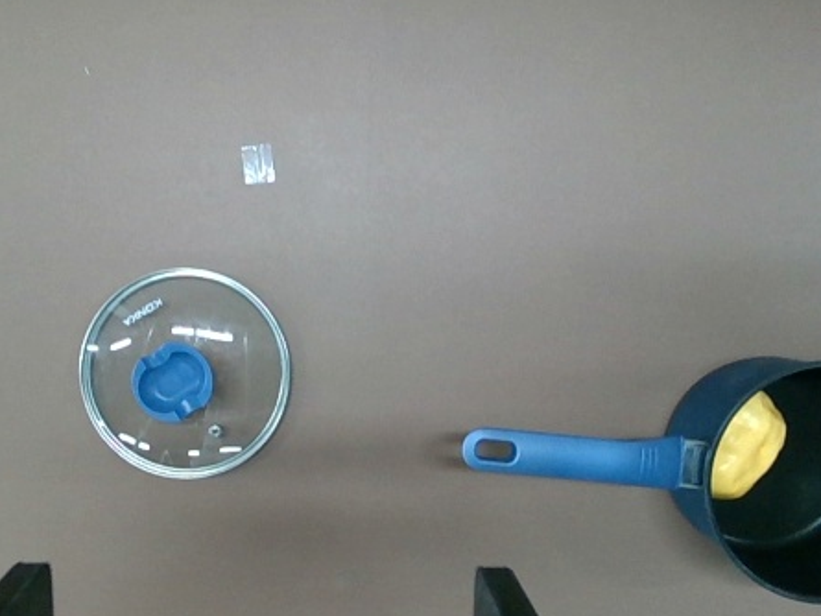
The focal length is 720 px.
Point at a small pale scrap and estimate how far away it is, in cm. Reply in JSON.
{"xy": [255, 155], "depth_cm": 58.0}
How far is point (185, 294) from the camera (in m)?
0.588
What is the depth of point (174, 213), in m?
0.585
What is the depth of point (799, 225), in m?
0.569
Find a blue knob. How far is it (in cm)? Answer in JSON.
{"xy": [172, 377], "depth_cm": 55.7}
